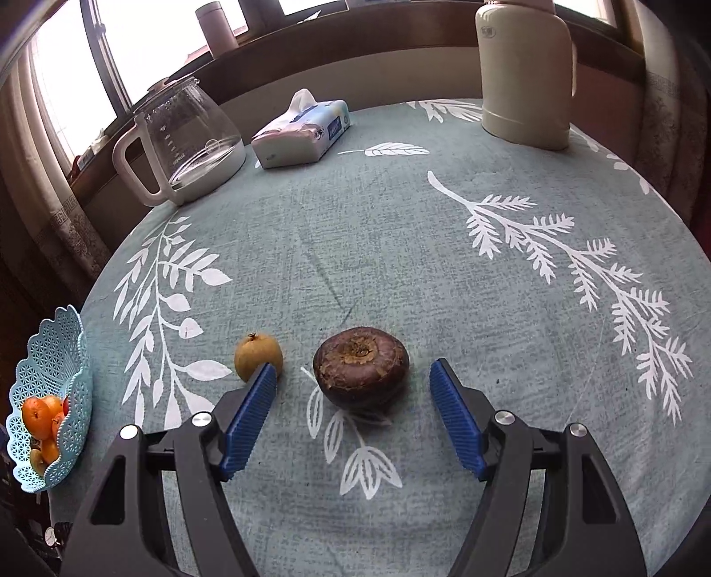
1. Tell me the distance from the camera to the point at (x=460, y=80). Give it in mm.
411 millimeters or so.
2. How far from the camera would you say the point at (x=440, y=512) is? Give it in mm.
It's roughly 83 millimeters from the lens.
3. Which of the point at (x=577, y=368) and the point at (x=550, y=182) is at the greater distance from the camera?
The more distant is the point at (x=550, y=182).
4. Let me know the depth of the point at (x=390, y=400). Give it in mm.
That's 121 millimeters.
